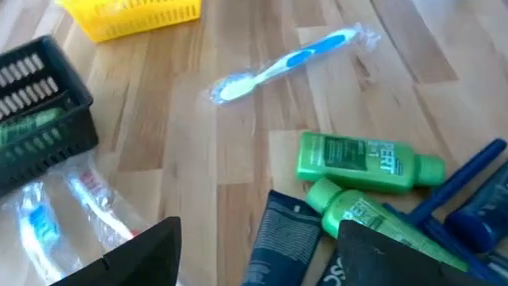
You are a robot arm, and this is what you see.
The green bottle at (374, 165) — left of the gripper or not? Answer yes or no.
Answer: No
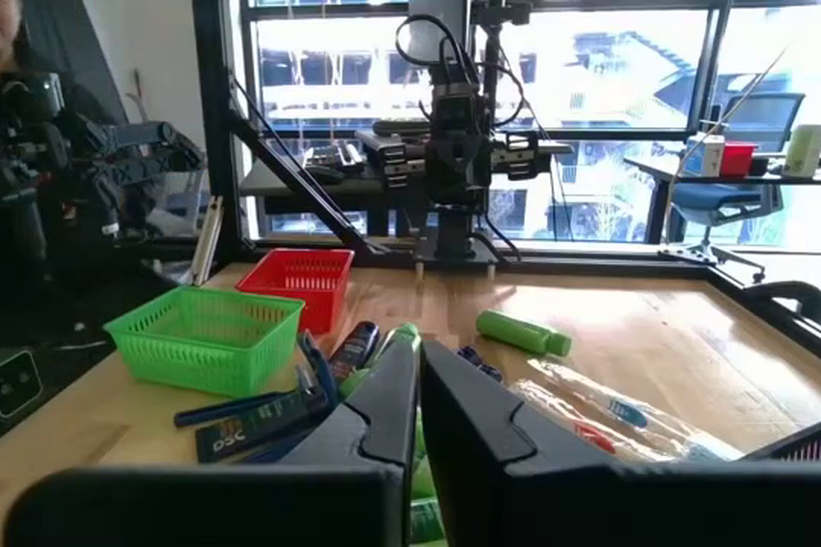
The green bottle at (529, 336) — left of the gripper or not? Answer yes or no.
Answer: No
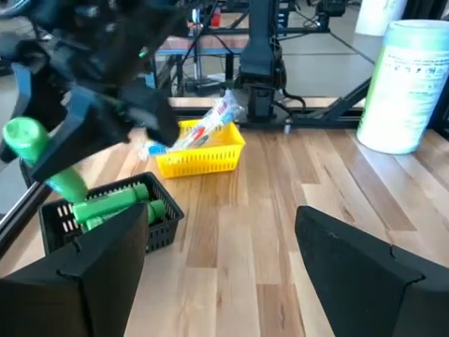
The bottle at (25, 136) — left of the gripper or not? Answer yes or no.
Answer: Yes
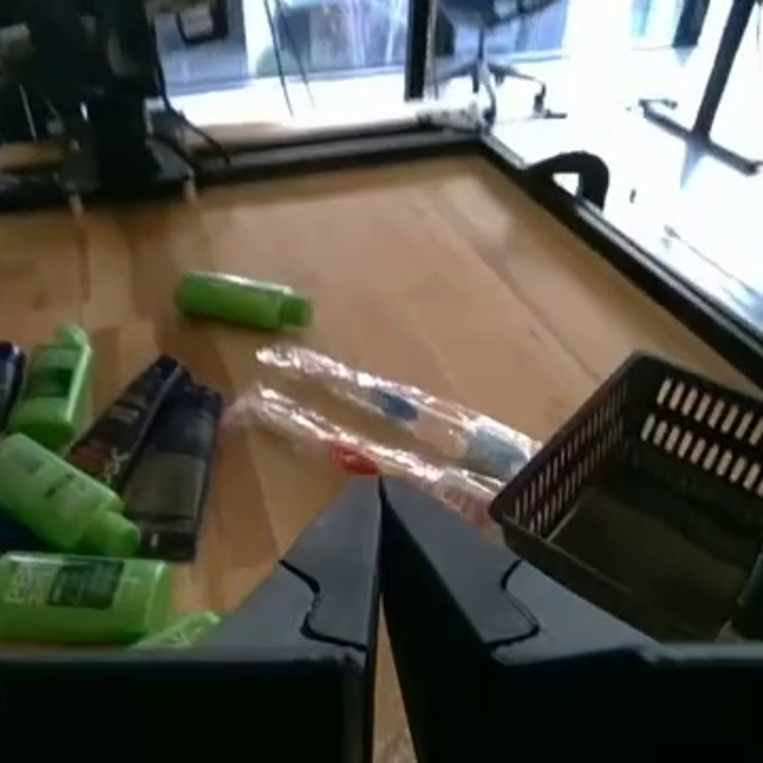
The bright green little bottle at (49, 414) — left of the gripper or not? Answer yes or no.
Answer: Yes
